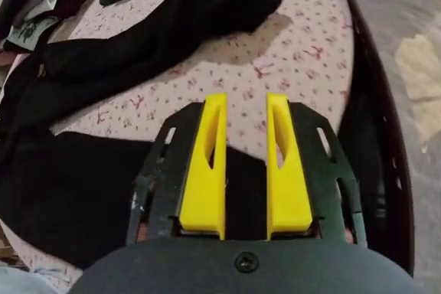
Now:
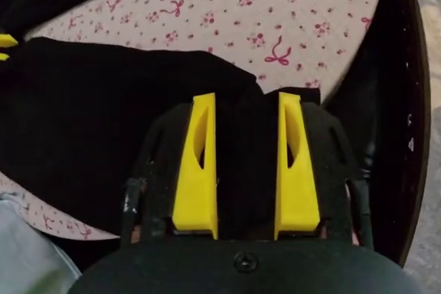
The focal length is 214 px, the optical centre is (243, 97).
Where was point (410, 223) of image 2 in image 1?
[409, 244]
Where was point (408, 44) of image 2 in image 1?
[382, 101]
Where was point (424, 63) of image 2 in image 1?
[396, 117]
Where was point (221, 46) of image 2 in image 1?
[234, 135]
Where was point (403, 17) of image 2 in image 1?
[375, 79]
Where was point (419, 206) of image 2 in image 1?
[413, 230]
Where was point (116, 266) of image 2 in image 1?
on the gripper
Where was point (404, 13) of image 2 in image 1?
[375, 76]
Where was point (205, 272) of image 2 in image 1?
on the gripper
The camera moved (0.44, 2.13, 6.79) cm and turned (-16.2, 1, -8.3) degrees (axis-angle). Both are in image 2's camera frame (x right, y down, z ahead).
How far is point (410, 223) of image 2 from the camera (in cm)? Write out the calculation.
In image 1: (409, 244)
Lens distortion: too large to triangulate
Depth by eye ≈ 15.0 cm
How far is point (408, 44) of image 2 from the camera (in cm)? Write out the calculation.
In image 1: (382, 101)
Lens distortion: too large to triangulate
Depth by eye ≈ 20.8 cm
